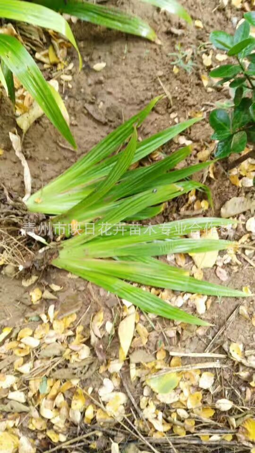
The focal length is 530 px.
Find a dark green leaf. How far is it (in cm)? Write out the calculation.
Location: (242, 114)
Edge pixels: (235, 130), (248, 97)
Size in the image = √((248 - 235)² + (130 - 97)²) = 35 px
Actual size ≈ 5.3 cm
Depth = focal length × actual size / size in the image = 530 × 5.3 / 35 = 80.3 cm
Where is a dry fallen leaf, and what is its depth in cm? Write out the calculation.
Location: (127, 331)
Edge pixels: (121, 358), (132, 306)
Size in the image = √((132 - 121)² + (358 - 306)²) = 53 px
Actual size ≈ 9.0 cm
Depth = focal length × actual size / size in the image = 530 × 9.0 / 53 = 90.0 cm
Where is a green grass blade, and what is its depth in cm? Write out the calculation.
Location: (153, 276)
Edge pixels: (60, 256), (245, 294)
Size in the image = √((245 - 60)² + (294 - 256)²) = 189 px
Actual size ≈ 31.3 cm
Depth = focal length × actual size / size in the image = 530 × 31.3 / 189 = 87.8 cm
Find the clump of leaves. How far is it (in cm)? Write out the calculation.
Location: (121, 204)
Edge pixels: (94, 147), (183, 321)
Size in the image = √((183 - 94)² + (321 - 147)²) = 195 px
Actual size ≈ 32.4 cm
Depth = focal length × actual size / size in the image = 530 × 32.4 / 195 = 88.1 cm
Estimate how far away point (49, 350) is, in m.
0.88
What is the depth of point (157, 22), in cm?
96.9
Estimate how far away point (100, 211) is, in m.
0.89
